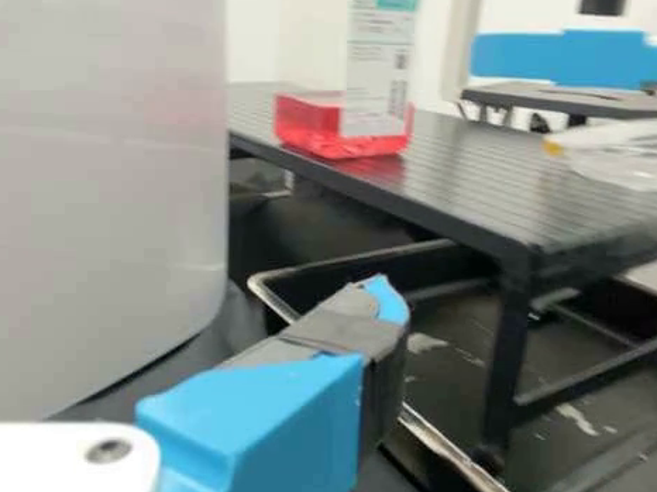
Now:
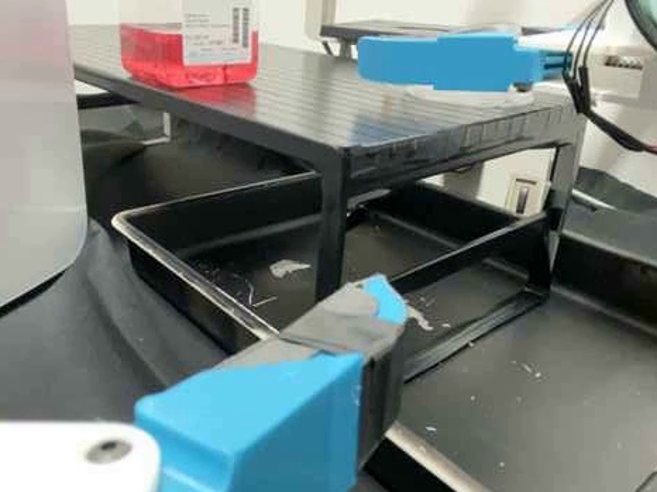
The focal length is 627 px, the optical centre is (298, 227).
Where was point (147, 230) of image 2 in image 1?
[284, 295]
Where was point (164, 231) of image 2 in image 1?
[300, 297]
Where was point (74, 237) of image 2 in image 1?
[211, 297]
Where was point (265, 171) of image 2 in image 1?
[388, 232]
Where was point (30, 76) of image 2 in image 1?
[191, 144]
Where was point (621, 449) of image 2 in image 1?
out of view
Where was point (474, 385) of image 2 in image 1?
out of view
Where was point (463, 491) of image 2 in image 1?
out of view
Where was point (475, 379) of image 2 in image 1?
out of view
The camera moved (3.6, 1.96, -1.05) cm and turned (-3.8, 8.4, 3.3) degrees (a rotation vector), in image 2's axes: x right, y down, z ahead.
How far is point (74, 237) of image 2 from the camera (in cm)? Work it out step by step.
In image 1: (211, 297)
Lens distortion: small
With the camera's turn undone = (211, 297) rotated by (3.8, -8.4, -3.3) degrees = (119, 264)
Disparity in x = 119 − 74 = 45 px
Pixels from centre = 119 − 298 = -179 px
Depth = (focal length × move right − pixels from centre × move ahead) ÷ disparity = (627 × 3.6 − (-179) × (-1.05)) ÷ 45 = (2257.2 − 187.95) ÷ 45 = 2069.25 ÷ 45 = 46.0 cm
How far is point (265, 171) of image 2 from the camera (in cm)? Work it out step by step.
In image 1: (388, 232)
Lens distortion: small
With the camera's turn undone = (388, 232) rotated by (3.8, -8.4, -3.3) degrees = (295, 188)
Disparity in x = 295 − 265 = 30 px
Pixels from centre = 295 − 298 = -3 px
Depth = (focal length × move right − pixels from centre × move ahead) ÷ disparity = (627 × 3.6 − (-3) × (-1.05)) ÷ 30 = (2257.2 − 3.15) ÷ 30 = 2254.05 ÷ 30 = 75.1 cm
